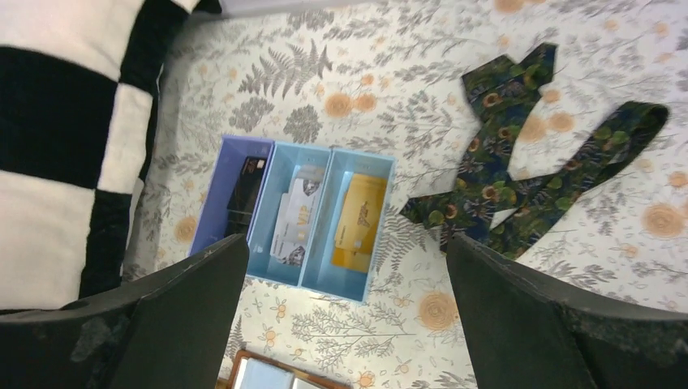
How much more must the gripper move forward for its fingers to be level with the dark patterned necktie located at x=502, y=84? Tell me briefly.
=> About 12.2 in, forward only.
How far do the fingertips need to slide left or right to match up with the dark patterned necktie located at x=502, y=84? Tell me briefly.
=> 7.7 in right, roughly.
